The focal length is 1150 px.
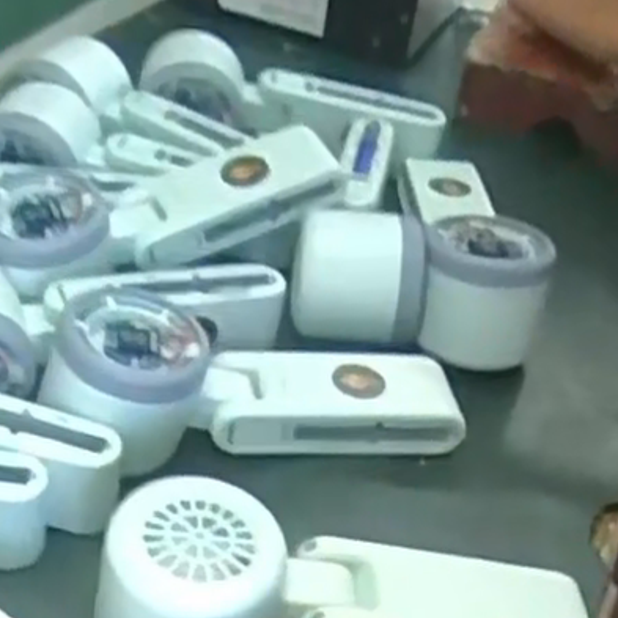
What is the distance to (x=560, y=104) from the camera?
0.714 meters

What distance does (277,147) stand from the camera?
20.77 inches

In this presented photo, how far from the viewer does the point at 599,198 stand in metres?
0.699

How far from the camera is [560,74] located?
70.8cm

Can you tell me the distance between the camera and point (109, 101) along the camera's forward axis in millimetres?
607

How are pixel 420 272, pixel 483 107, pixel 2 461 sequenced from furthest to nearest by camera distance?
pixel 483 107 → pixel 420 272 → pixel 2 461

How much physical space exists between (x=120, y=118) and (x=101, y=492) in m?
0.254

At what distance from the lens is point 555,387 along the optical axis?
0.530 metres

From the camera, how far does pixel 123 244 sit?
49.9 cm

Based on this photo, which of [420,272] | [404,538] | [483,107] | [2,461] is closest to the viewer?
[2,461]

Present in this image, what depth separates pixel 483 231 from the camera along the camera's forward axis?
21.06 inches

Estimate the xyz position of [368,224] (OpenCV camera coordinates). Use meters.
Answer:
(0.026, -0.038, 0.524)

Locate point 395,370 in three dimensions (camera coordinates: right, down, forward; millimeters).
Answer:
(36, 26, 484)

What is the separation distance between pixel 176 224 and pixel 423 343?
0.403ft

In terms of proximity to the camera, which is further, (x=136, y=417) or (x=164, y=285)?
(x=164, y=285)

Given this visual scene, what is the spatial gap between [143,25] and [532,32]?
0.254 meters

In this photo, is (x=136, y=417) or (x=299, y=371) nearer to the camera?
(x=136, y=417)

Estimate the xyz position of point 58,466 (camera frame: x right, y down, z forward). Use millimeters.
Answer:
(-88, 55, 396)

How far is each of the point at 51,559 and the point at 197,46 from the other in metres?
0.330

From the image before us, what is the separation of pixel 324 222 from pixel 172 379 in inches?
5.13

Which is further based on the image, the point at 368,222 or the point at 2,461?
the point at 368,222

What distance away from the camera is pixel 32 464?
1.299 feet

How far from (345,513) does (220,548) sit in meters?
0.109
